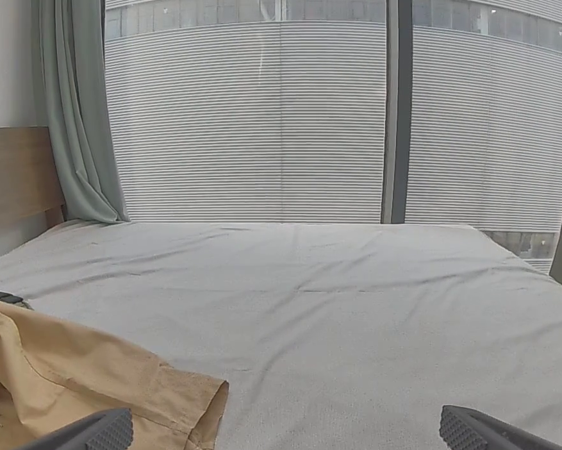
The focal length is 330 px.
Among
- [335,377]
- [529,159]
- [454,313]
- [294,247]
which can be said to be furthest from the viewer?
[529,159]

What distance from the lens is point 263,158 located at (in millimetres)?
1555

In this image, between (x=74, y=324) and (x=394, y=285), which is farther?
(x=394, y=285)

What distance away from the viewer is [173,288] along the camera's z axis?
32.11 inches

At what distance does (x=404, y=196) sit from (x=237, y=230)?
755 mm

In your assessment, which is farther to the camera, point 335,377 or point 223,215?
point 223,215

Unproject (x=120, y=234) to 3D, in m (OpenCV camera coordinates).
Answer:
(-0.663, 0.033, 1.292)

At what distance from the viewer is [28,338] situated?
42.8 cm

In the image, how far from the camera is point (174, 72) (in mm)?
1479

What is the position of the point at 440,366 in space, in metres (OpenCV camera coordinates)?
(0.273, 0.239, 0.501)

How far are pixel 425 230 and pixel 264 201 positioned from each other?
2.477 feet

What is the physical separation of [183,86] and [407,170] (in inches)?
43.57

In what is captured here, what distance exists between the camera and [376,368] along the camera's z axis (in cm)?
50.9

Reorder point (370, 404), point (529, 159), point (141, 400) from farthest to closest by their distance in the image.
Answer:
point (529, 159), point (370, 404), point (141, 400)

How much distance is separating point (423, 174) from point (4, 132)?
71.86 inches

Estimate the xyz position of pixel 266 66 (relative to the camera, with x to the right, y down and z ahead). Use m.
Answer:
(-0.066, -0.732, 1.463)

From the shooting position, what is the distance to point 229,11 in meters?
1.404

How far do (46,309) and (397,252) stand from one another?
104.0 centimetres

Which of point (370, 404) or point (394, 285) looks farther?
point (394, 285)

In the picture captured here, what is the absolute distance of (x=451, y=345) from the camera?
0.559m

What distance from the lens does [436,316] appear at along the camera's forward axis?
0.668 metres

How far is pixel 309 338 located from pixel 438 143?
1185 mm

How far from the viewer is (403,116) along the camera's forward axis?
4.455 feet
